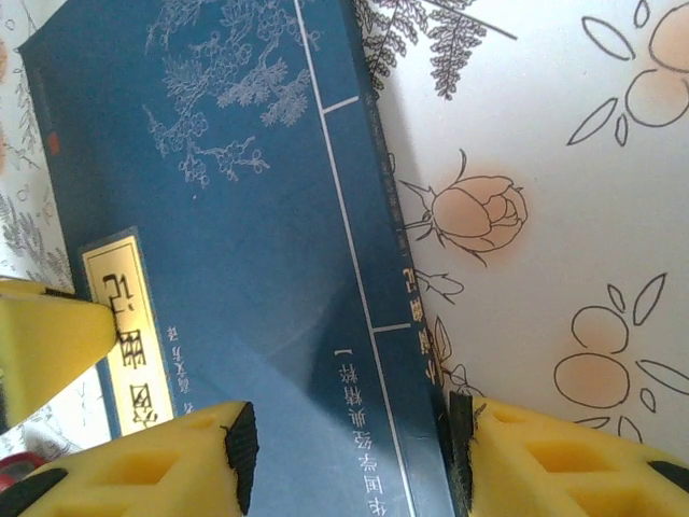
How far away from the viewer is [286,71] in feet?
0.33

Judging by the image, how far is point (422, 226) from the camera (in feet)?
0.31

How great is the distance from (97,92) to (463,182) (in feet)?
0.42

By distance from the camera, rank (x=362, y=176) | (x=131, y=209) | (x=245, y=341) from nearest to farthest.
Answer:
(x=362, y=176) → (x=245, y=341) → (x=131, y=209)

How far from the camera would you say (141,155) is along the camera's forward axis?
132 millimetres

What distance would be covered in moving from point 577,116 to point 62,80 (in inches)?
6.75

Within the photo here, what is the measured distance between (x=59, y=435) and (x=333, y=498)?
6.26 inches

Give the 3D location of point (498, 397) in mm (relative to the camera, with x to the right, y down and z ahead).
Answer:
(32, 30, 89)

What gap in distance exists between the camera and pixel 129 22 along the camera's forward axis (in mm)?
129

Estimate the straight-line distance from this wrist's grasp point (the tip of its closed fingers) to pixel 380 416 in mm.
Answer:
6

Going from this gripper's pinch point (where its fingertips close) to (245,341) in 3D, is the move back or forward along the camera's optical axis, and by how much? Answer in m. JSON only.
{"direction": "forward", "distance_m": 0.021}

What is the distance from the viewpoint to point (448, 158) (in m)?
0.09

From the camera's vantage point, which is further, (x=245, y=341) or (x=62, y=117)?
(x=62, y=117)

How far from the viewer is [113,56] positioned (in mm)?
135

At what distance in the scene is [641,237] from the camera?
74mm

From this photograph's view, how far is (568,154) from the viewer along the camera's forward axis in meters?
0.08

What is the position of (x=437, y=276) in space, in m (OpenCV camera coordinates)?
(0.020, 0.004, 0.093)

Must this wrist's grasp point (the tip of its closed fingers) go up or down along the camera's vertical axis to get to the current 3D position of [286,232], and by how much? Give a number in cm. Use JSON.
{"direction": "up", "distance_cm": 4.2}

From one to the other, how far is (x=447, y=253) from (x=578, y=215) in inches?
1.04

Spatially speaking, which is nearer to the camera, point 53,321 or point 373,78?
point 373,78

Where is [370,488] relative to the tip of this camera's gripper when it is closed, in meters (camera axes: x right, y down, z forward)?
(0.004, 0.018, 0.005)

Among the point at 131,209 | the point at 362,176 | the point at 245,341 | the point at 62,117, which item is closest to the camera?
the point at 362,176

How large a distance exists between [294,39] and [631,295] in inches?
3.53

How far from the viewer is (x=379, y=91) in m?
0.10

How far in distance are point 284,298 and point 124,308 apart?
0.07 metres

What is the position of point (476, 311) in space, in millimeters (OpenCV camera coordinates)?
(27, 11, 90)

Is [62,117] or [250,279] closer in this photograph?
[250,279]
